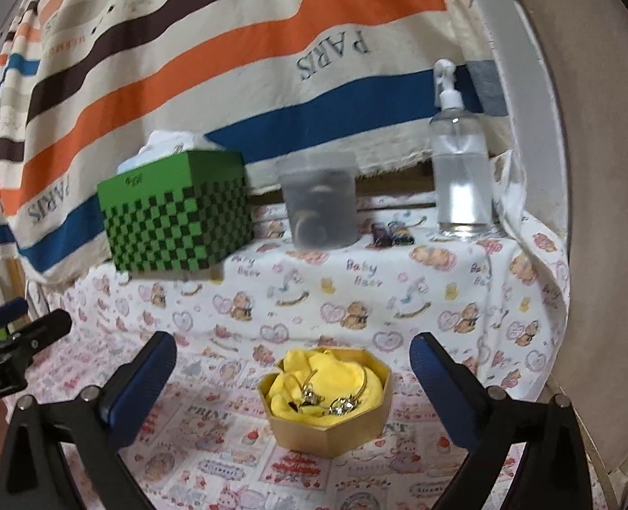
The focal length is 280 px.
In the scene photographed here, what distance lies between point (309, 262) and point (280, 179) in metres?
0.096

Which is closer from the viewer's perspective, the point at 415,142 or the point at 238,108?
the point at 415,142

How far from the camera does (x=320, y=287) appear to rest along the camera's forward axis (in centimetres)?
29.3

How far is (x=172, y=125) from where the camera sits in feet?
1.171

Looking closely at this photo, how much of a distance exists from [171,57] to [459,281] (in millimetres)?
501

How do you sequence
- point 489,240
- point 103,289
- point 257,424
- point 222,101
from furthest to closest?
point 103,289
point 222,101
point 489,240
point 257,424

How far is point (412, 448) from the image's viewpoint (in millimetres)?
180

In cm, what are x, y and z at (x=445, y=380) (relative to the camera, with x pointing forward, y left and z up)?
(7.7, -4.4, -4.1)

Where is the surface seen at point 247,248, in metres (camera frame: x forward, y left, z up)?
(0.347, 0.086, 0.008)

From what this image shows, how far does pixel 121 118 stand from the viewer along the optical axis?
0.321 metres

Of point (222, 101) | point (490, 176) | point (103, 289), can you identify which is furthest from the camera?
point (103, 289)

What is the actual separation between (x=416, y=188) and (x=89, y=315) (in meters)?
0.614

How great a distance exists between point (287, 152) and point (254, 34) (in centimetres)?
18.8

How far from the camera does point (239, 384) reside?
29.4cm

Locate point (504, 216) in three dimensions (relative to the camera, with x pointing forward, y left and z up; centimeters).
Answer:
(25.3, -21.4, 4.3)

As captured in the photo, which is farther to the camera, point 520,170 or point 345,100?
point 345,100

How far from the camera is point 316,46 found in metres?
0.280

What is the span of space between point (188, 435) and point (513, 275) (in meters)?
0.374

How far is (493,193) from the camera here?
27.3 cm

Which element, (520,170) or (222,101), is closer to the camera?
(520,170)

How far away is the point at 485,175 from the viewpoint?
0.260 meters

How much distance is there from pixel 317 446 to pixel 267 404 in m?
0.061

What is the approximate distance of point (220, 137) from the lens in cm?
35.9
